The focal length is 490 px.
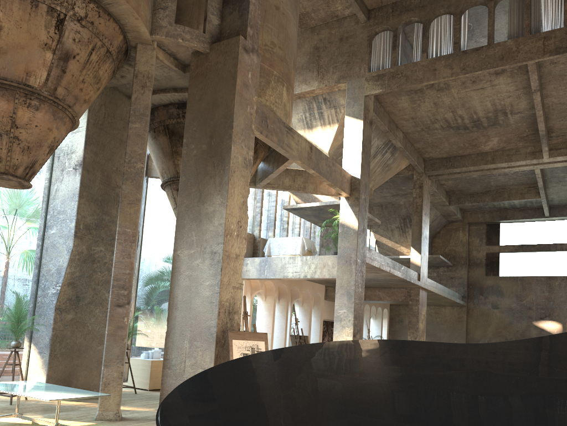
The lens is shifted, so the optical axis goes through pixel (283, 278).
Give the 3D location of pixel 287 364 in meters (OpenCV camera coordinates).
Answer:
(0.01, 0.26, 1.46)

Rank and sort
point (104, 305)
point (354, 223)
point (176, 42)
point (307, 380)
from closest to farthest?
point (307, 380) → point (176, 42) → point (104, 305) → point (354, 223)

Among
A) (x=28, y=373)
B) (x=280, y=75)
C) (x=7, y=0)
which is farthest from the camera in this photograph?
(x=280, y=75)

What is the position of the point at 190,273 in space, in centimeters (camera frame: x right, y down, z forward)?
(-154, -9, 807)

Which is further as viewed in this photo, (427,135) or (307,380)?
(427,135)

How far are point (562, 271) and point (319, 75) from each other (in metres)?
45.6

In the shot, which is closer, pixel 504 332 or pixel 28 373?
pixel 28 373

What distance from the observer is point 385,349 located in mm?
1527

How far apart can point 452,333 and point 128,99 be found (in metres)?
23.1

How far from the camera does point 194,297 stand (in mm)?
7965

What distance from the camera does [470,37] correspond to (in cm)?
1924

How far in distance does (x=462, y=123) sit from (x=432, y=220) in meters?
10.5

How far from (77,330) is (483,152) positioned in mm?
16833

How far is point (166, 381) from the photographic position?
8.04 meters

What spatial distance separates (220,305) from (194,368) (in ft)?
3.58

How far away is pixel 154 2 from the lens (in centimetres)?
824

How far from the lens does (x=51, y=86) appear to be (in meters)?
7.42

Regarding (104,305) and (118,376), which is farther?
(104,305)

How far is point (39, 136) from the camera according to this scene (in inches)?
300

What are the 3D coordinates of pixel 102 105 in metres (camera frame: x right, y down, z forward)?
(-3.73, -3.56, 10.02)

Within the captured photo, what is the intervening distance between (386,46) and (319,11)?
7.88 feet

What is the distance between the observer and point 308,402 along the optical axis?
1.12 meters

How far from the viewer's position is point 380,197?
2497 centimetres
